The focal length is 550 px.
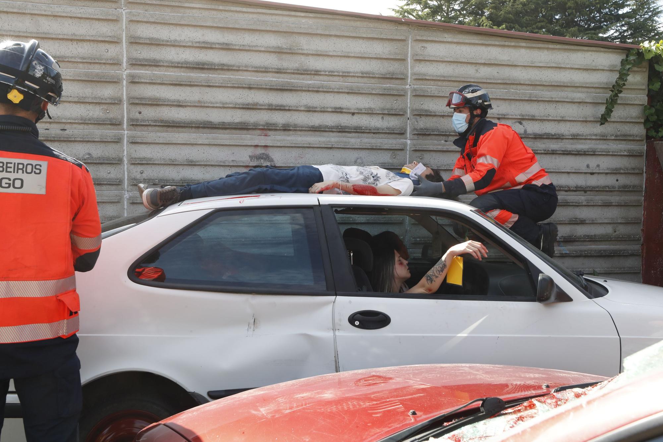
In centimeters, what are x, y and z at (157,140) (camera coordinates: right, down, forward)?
(-169, -79, 530)

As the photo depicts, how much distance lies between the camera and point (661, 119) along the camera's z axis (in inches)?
249

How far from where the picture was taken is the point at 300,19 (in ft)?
18.1

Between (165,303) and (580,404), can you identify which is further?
(165,303)

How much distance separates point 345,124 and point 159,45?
6.48 feet

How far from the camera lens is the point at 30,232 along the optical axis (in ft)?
6.85

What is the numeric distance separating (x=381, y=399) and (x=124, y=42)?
4557 mm

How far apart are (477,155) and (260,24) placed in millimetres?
2513

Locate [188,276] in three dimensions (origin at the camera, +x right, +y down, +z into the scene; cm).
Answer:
(-72, 28, 276)

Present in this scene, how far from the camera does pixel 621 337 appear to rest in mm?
2848

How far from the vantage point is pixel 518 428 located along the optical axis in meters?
1.34

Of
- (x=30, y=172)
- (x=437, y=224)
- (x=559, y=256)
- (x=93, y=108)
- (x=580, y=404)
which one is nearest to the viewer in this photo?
(x=580, y=404)

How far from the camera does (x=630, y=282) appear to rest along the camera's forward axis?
3.67 m

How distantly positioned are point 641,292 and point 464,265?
40.5 inches

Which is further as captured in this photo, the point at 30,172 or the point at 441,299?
the point at 441,299

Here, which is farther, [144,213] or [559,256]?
[559,256]

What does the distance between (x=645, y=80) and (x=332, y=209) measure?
17.0ft

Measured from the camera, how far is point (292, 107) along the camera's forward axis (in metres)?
5.55

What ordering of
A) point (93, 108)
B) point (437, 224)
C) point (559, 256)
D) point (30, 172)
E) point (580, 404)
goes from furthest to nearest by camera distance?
point (559, 256) → point (93, 108) → point (437, 224) → point (30, 172) → point (580, 404)

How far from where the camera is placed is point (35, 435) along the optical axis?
208 cm

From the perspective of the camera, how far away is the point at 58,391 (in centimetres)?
210

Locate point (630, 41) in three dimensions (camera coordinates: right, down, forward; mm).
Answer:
(10352, -6199, 18842)

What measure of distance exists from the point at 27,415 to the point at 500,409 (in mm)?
1739
